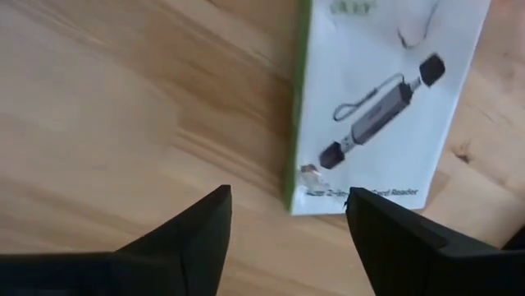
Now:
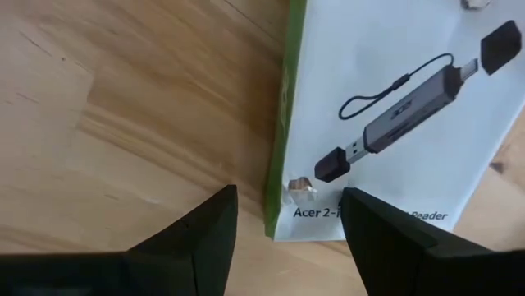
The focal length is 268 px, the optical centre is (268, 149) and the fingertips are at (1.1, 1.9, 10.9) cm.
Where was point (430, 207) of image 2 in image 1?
[405, 185]
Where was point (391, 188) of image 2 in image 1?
[375, 172]
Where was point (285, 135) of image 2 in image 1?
[298, 135]
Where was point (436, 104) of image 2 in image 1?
[398, 108]
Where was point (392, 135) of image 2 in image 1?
[371, 131]
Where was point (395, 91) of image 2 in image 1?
[370, 100]
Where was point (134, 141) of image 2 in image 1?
[202, 150]
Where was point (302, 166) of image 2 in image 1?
[310, 156]
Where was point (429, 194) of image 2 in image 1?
[402, 175]
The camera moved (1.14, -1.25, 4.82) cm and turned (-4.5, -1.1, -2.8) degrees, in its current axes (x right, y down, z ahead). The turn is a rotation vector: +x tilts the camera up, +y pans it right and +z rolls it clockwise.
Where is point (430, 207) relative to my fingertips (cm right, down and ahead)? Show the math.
In image 1: (405, 185)
Lens distortion: small
With the camera's turn undone = (405, 185) rotated by (4.5, 1.1, 2.8) degrees = (409, 171)
Parallax in y = 171 − 207 = -36 px
Pixels from centre = 171 − 149 = 22 px
Depth = (focal length × move down − pixels from centre × move ahead) / parallax = (268 × (-1.25) − 22 × 4.82) / (-36) = (-335 − 106.04) / (-36) = -441.04 / (-36) = 12.3 cm
Right of the camera = (x − centre x) × depth / focal length = (430 − 268) × 12.3 / 268 = 7.4 cm
Down from the camera = (y − centre y) × depth / focal length = (207 − 149) × 12.3 / 268 = 2.7 cm
From the fingertips = (right, down, depth) − fingertips = (7.4, 2.7, 12.3) − (1.1, 1.9, 10.9) = (6.3, 0.8, 1.4) cm
Would closing now pinch that exact spot? no
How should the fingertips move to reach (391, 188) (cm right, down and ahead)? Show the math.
In image 1: (375, 172)
Lens distortion: small
With the camera's turn undone = (375, 172) rotated by (4.5, 1.1, 2.8) degrees = (380, 156)
Parallax in y = 156 − 188 = -32 px
Pixels from centre = 156 − 149 = 7 px
Depth = (focal length × move down − pixels from centre × move ahead) / parallax = (268 × (-1.25) − 7 × 4.82) / (-32) = (-335 − 33.74) / (-32) = -368.74 / (-32) = 11.5 cm
Right of the camera = (x − centre x) × depth / focal length = (391 − 268) × 11.5 / 268 = 5.3 cm
Down from the camera = (y − centre y) × depth / focal length = (188 − 149) × 11.5 / 268 = 1.7 cm
From the fingertips = (right, down, depth) − fingertips = (5.3, 1.7, 11.5) − (1.1, 1.9, 10.9) = (4.2, -0.2, 0.6) cm
Would closing now pinch that exact spot? maybe
